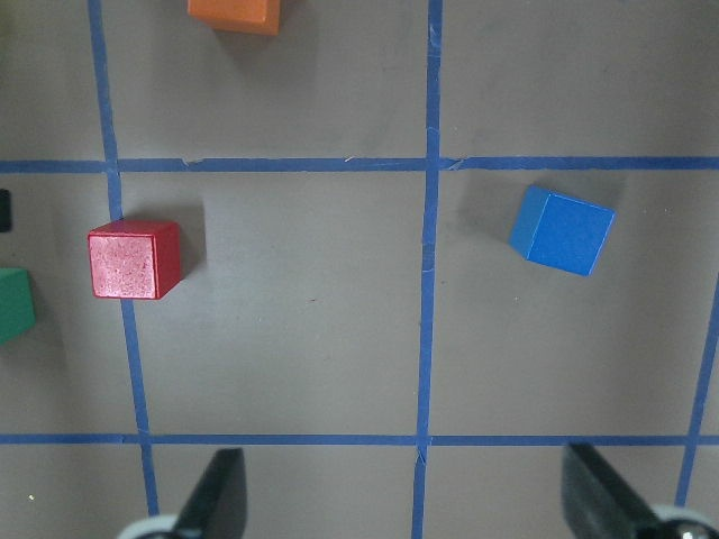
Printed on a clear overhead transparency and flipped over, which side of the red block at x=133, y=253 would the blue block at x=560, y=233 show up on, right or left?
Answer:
left
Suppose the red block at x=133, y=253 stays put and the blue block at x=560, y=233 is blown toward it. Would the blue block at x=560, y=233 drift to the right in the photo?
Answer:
no
